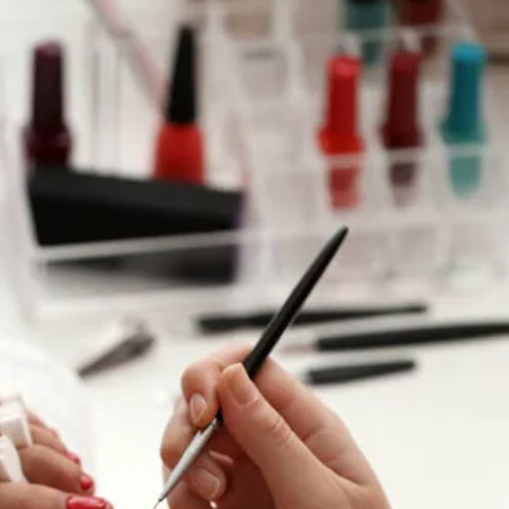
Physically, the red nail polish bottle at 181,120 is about 0.3ft in length.
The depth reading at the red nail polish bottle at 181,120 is 4.1ft.
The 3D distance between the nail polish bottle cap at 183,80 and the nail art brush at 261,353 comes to 1.2ft.
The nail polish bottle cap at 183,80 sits 4.0ft from the camera.
